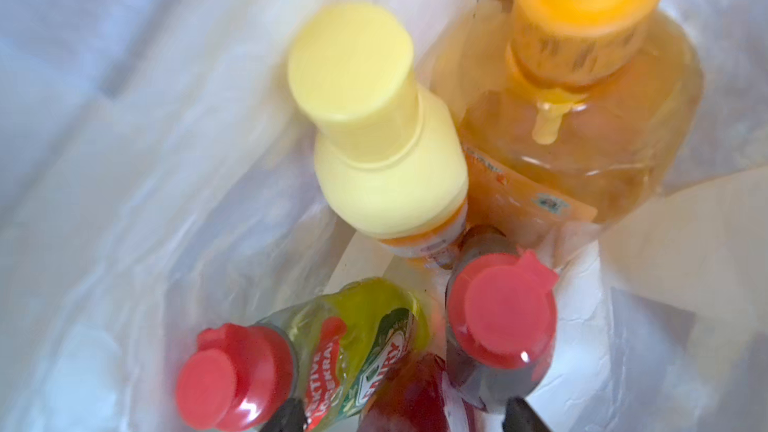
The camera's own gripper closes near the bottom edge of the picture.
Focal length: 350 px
In the left-right direction, the orange yellow-capped bottle seen at x=388, y=154 is displaced from the claw by 0.5 cm to the left.
The hand-frame displacement from the fingertips to the yellow cap seen at x=353, y=85 is 1.1 cm to the left, 7.9 cm up and 1.7 cm forward.
The orange yellow-capped bottle seen at x=388, y=154 lies ahead of the gripper tips, along the gripper axis, by 3.1 cm.
